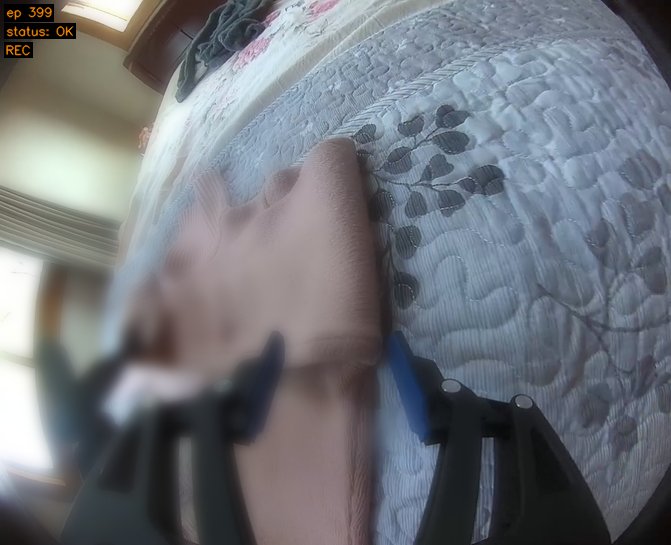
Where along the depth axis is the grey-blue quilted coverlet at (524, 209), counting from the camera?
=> Roughly 9.7 centimetres.
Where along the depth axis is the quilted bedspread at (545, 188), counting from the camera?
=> The quilted bedspread at (545, 188) sits about 9.0 centimetres away.
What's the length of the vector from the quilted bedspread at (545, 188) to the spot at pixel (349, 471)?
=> Estimated: 18.3 centimetres.
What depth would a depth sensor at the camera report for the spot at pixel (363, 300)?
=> Roughly 13.5 centimetres.
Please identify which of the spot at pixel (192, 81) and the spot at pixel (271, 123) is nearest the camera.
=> Should be the spot at pixel (271, 123).
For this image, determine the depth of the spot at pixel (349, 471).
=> Somewhere near 11.5 centimetres.
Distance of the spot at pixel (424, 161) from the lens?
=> I'd say 14.0 centimetres.
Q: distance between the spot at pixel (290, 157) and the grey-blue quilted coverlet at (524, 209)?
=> 22.0 centimetres or so.
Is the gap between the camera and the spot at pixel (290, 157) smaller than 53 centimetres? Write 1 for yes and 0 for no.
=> 1
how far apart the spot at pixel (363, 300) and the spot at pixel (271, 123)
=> Somewhere around 29.0 centimetres.
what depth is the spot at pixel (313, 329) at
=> The spot at pixel (313, 329) sits about 14.4 centimetres away.
